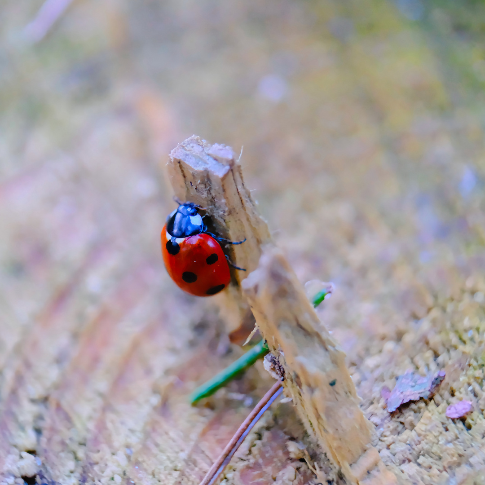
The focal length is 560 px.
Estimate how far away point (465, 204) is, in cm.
5.1
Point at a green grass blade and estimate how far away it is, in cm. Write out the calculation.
Location: (241, 363)
Opposite edges: (191, 402), (329, 291)
Span in the image = sqrt((329 - 191)^2 + (402 - 291)^2) = 177 px
Real span ≈ 1.4 cm
Distance = focal length * real span / span in the image = 560 * 1.4 / 177 = 4.4 cm
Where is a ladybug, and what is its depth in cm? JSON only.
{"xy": [194, 253], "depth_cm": 4.5}
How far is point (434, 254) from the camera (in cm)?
4.9
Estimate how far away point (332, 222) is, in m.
0.053
